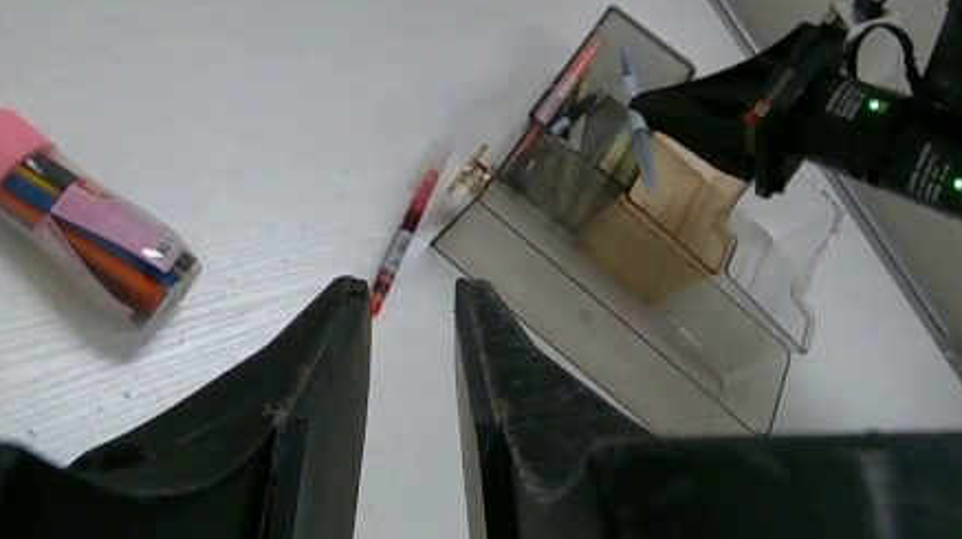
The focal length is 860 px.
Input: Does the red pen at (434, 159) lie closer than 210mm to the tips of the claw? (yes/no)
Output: No.
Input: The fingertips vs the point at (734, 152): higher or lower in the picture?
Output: Lower.
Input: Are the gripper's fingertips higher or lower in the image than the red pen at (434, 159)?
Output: Lower.
